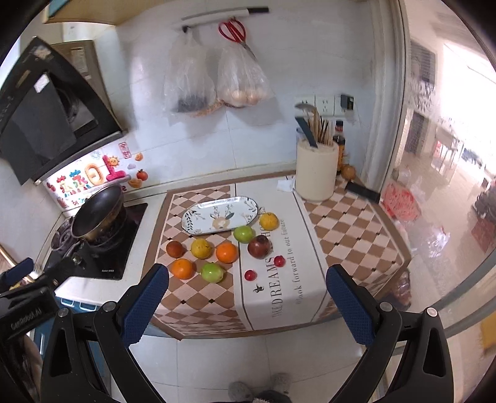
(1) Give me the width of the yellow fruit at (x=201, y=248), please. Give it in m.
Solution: 0.070 m
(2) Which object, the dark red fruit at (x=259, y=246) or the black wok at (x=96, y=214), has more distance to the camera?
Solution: the black wok
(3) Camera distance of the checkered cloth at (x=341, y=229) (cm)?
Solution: 57.4 cm
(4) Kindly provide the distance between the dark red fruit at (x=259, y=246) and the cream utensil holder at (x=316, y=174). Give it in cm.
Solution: 31.1 cm
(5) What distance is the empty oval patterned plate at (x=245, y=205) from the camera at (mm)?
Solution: 705 mm
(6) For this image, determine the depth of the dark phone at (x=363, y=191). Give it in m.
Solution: 0.677 m
